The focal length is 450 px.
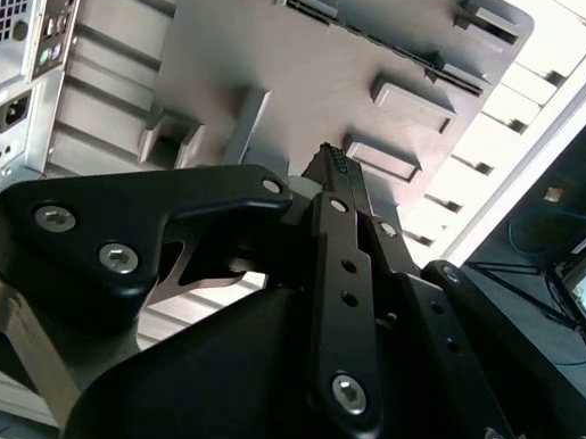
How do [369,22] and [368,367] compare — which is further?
[369,22]

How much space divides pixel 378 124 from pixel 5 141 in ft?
0.85

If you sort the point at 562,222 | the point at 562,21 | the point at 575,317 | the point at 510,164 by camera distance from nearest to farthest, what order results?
the point at 562,21 → the point at 510,164 → the point at 575,317 → the point at 562,222

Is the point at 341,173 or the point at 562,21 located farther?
the point at 562,21

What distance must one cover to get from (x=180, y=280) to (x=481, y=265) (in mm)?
1297

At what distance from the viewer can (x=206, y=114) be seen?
0.33m

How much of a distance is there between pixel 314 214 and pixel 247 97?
215 millimetres

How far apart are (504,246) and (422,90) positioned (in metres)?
1.20

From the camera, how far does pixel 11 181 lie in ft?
1.09

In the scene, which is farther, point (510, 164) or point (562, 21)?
point (510, 164)

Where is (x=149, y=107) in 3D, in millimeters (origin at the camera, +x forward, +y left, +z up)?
(333, 106, 83)

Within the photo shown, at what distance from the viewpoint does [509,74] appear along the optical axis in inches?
11.90

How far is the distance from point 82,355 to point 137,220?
0.085 ft

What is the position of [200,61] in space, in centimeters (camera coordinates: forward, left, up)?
(30.4, 6.3, 10.8)

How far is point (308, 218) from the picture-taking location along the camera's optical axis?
0.399 feet

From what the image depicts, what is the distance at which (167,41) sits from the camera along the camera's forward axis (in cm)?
29.8

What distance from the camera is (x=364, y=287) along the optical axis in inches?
3.64

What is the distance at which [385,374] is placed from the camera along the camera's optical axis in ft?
0.27

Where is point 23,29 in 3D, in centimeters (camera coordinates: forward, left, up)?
(23.5, 14.3, 10.1)

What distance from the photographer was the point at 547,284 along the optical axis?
4.206ft

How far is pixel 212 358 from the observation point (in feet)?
0.23

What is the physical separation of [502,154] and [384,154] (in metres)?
0.09

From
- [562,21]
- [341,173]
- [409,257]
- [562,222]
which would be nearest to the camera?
[409,257]
